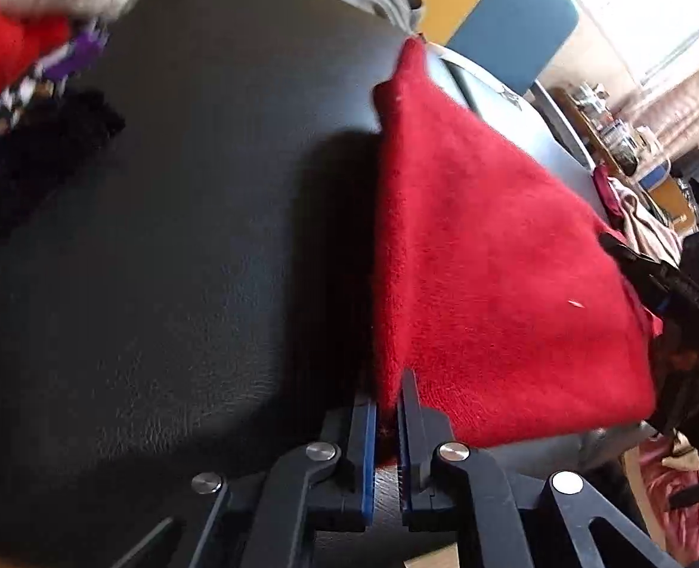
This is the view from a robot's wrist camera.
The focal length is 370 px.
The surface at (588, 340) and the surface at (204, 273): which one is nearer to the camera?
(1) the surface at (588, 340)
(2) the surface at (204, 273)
2

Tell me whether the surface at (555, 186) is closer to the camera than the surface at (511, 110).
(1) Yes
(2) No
1

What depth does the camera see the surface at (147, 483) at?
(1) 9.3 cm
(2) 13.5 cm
1

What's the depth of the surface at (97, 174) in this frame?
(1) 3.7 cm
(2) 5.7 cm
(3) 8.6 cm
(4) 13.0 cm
4

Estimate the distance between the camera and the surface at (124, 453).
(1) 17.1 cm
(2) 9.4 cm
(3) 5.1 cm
2

